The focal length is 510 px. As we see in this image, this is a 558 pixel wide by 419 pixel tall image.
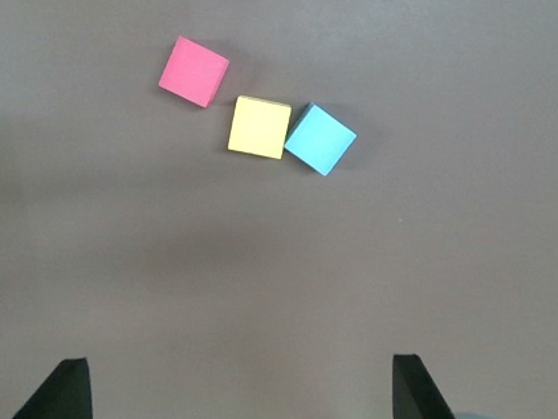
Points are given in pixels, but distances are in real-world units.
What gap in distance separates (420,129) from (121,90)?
0.373 metres

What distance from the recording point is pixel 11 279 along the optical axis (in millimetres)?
688

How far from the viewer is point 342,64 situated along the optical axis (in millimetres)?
613

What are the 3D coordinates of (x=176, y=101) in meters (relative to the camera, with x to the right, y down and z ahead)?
(-0.126, -0.134, 0.626)

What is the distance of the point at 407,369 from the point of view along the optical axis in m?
0.155

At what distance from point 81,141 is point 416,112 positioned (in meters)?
0.420

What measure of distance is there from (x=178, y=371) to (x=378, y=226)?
340 mm

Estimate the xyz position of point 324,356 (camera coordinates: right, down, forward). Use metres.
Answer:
(0.061, 0.199, 0.713)

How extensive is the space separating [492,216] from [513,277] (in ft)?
0.297

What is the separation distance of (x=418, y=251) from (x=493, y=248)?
3.88 inches

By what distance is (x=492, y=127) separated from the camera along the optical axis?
0.631 metres

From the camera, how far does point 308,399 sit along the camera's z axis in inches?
28.76

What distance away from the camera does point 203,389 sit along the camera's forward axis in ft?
2.386

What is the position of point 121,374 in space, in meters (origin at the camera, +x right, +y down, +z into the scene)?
(-0.219, 0.228, 0.723)

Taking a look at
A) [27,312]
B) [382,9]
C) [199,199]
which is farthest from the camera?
[27,312]

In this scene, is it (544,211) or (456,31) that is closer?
(456,31)

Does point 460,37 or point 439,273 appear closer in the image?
point 460,37

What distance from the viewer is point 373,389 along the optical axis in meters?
0.726

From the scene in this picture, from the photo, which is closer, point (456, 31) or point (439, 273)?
point (456, 31)

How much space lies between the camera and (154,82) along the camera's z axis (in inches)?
24.39

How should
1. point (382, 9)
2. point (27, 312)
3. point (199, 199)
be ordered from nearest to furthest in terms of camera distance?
1. point (382, 9)
2. point (199, 199)
3. point (27, 312)

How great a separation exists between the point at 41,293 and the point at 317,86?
45.6 centimetres

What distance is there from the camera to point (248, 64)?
613 millimetres
